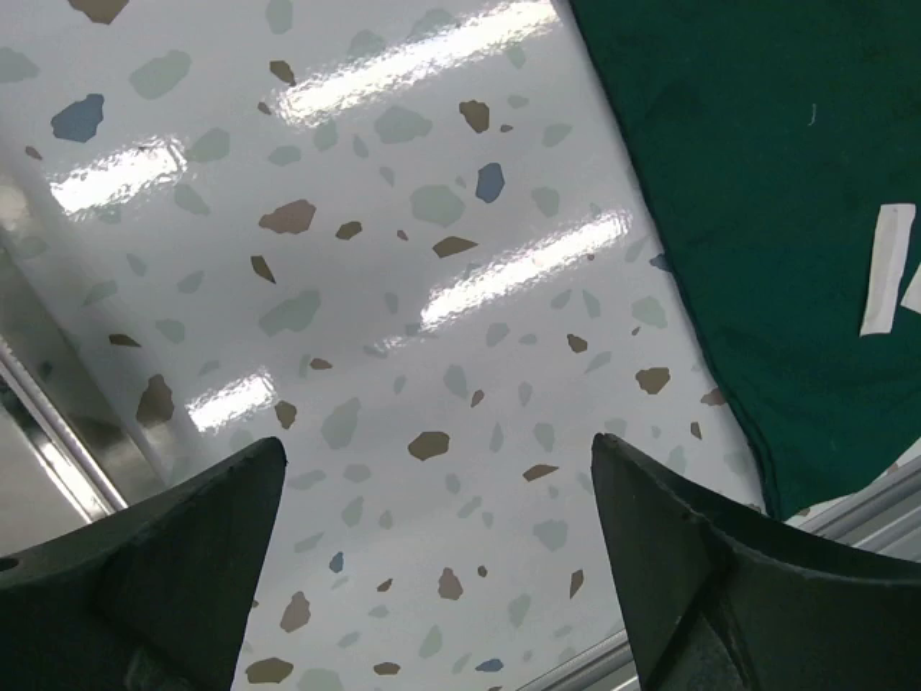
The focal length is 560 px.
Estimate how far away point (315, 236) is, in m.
0.216
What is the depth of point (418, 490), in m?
0.261
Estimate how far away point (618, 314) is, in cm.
26.4
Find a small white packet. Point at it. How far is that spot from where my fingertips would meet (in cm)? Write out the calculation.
Where the fingertips would meet: at (438, 442), depth ≈ 14.8 cm
Small white packet: at (897, 216), depth ≈ 29.0 cm
Forward = object depth - fingertip depth = 29.0 - 14.8 = 14.2 cm
Right of the fingertips ≈ 23.2 cm
Down from the fingertips ≈ -9.4 cm
Straight-line distance = √(forward² + right² + down²) = √(14.2² + 23.2² + (-9.4)²) = 28.8 cm
